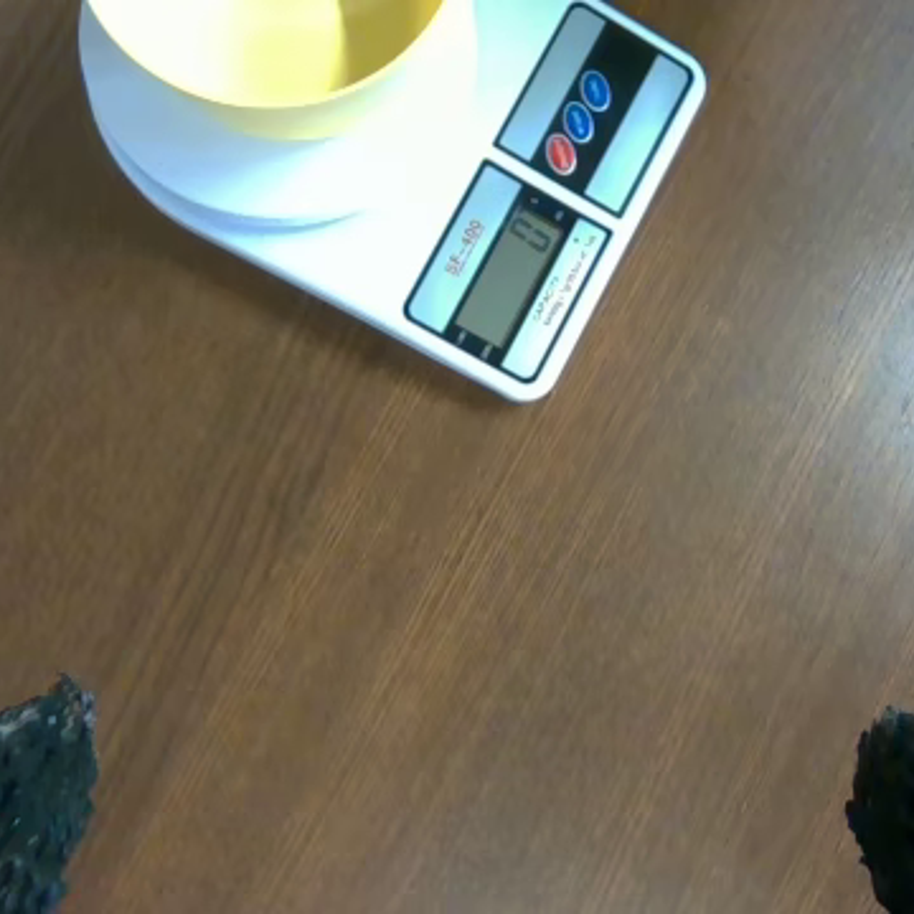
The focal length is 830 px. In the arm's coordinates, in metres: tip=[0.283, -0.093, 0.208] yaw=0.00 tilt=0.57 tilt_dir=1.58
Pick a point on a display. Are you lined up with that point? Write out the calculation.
Display: pixel (524, 252)
Spot straight below the gripper: (491, 613)
Error right in the picture ≈ 0.012 m
Error up in the picture ≈ 0.134 m
Picture right, in the arm's axes = (cos(yaw), sin(yaw)) = (cos(0.00), sin(0.00)) = (1.000, 0.000)
Picture up, in the arm's axes = (-sin(yaw), cos(yaw)) = (0.000, 1.000)
Move = error right × picture right + error up × picture up = 0.012 × (1.000, 0.000) + 0.134 × (0.000, 1.000) = (0.012, 0.134) m
Target = tip + move = (0.283, -0.093) + (0.012, 0.134) = (0.295, 0.041) m
Distance to move = √(0.012² + 0.134²) = 0.135 m
Lined up (within 0.02 m)? 0.135 ≥ 0.02, so no
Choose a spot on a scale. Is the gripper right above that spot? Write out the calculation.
Scale: pixel (450, 217)
Spot straight below the gripper: (491, 613)
Error right in the picture ≈ -0.016 m
Error up in the picture ≈ 0.146 m
Picture right, in the arm's axes = (cos(yaw), sin(yaw)) = (cos(0.00), sin(0.00)) = (1.000, 0.000)
Picture up, in the arm's axes = (-sin(yaw), cos(yaw)) = (0.000, 1.000)
Move = error right × picture right + error up × picture up = -0.016 × (1.000, 0.000) + 0.146 × (0.000, 1.000) = (-0.016, 0.146) m
Target = tip + move = (0.283, -0.093) + (-0.016, 0.146) = (0.267, 0.053) m
Distance to move = √((-0.016)² + 0.146²) = 0.147 m
Lined up (within 0.02 m)? 0.147 ≥ 0.02, so no
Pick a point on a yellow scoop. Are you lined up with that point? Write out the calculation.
Yellow scoop: pixel (293, 62)
Spot straight below the gripper: (491, 613)
Error right in the picture ≈ -0.071 m
Error up in the picture ≈ 0.195 m
Picture right, in the arm's axes = (cos(yaw), sin(yaw)) = (cos(0.00), sin(0.00)) = (1.000, 0.000)
Picture up, in the arm's axes = (-sin(yaw), cos(yaw)) = (0.000, 1.000)
Move = error right × picture right + error up × picture up = -0.071 × (1.000, 0.000) + 0.195 × (0.000, 1.000) = (-0.071, 0.195) m
Target = tip + move = (0.283, -0.093) + (-0.071, 0.195) = (0.212, 0.102) m
Distance to move = √((-0.071)² + 0.195²) = 0.208 m
Lined up (within 0.02 m)? 0.208 ≥ 0.02, so no
